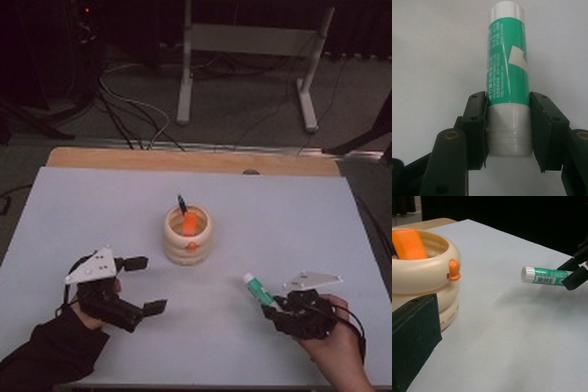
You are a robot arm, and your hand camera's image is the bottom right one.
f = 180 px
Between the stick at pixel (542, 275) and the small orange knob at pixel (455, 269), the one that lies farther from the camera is the stick.
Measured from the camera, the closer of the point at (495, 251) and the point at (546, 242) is the point at (495, 251).
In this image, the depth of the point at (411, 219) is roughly 2360 millimetres.
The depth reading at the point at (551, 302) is 311 millimetres.
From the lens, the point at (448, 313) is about 215 millimetres away.
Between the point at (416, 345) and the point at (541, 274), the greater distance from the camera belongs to the point at (541, 274).
